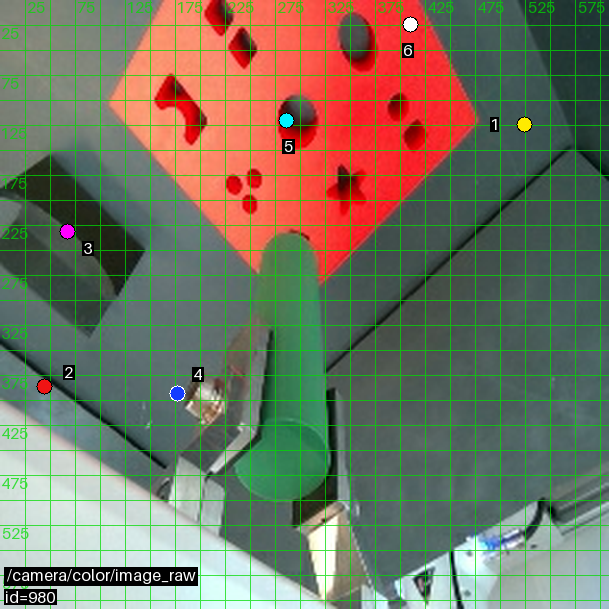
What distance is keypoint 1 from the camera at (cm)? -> 37.1 centimeters
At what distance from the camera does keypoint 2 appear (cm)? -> 52.7 centimeters
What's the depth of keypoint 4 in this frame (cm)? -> 53.5 centimeters
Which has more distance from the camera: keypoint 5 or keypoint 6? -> Keypoint 5
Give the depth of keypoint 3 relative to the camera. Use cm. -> 36.4 centimeters
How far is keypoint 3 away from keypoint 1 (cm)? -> 46.2 centimeters
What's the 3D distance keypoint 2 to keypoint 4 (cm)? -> 18.9 centimeters
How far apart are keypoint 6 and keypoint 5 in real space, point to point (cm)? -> 12.7 centimeters
